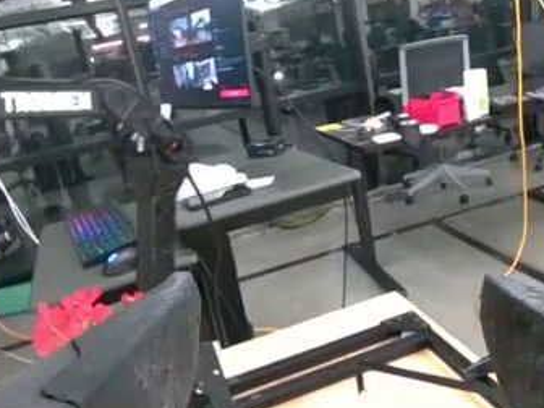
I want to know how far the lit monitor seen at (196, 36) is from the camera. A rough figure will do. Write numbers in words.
four feet
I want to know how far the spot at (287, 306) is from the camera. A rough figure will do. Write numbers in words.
nine feet
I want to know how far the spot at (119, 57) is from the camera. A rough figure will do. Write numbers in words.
twelve feet
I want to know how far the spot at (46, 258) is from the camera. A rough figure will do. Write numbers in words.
four feet
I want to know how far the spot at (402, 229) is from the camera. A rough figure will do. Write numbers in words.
eleven feet
